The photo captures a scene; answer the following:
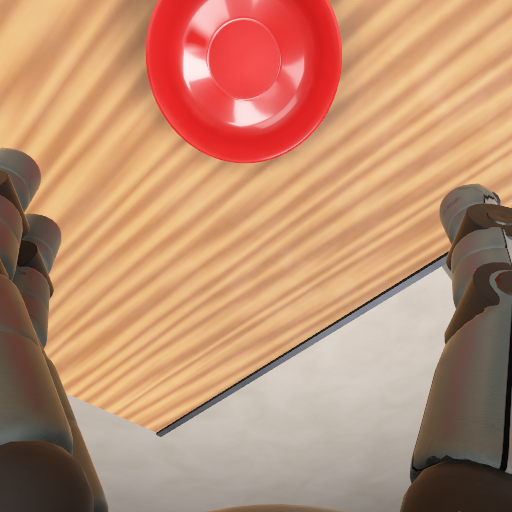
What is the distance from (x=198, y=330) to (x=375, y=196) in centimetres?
26.2

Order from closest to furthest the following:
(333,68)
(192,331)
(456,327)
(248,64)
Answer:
1. (456,327)
2. (333,68)
3. (248,64)
4. (192,331)

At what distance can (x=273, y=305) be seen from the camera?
0.442 meters

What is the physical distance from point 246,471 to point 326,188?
8.857ft

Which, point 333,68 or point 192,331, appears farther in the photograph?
point 192,331

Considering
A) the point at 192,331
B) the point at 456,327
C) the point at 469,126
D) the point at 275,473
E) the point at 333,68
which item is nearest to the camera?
the point at 456,327

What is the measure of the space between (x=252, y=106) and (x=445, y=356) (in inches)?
10.48

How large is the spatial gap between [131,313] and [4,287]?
0.394 m

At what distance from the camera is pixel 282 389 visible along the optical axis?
199.8 centimetres

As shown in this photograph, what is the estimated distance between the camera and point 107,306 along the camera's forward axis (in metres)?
0.433

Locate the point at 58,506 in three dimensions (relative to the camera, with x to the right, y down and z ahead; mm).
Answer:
(-21, 26, 39)

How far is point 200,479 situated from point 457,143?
287.9 cm

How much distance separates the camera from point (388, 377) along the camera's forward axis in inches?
77.49

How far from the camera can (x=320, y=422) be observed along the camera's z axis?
221.3cm

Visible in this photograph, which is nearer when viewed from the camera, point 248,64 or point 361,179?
point 248,64

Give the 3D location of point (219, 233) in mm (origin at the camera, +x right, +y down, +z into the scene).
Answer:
(-37, -23, 378)

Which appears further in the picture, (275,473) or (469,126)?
(275,473)

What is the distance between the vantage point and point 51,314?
43.7 cm

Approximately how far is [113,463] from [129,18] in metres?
2.769

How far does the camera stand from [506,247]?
0.306 feet

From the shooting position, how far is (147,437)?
7.356 ft

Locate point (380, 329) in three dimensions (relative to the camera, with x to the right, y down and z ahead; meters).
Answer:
(0.584, 0.345, 1.740)

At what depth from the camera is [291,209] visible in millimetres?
365
